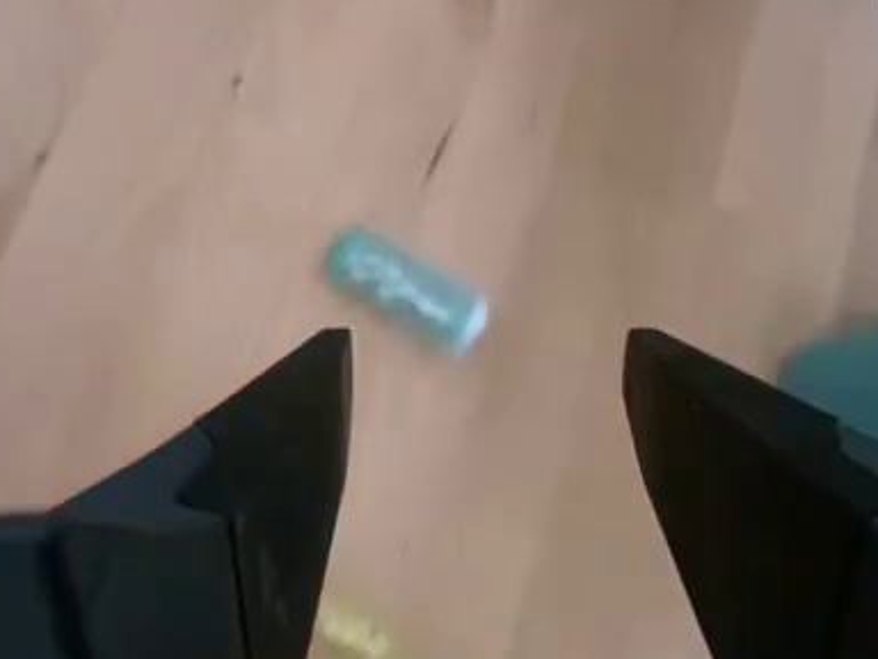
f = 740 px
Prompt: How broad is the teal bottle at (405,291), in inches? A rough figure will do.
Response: 1 in

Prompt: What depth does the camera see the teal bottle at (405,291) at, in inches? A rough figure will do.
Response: 12 in

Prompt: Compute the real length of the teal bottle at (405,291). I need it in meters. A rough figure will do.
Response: 0.07 m

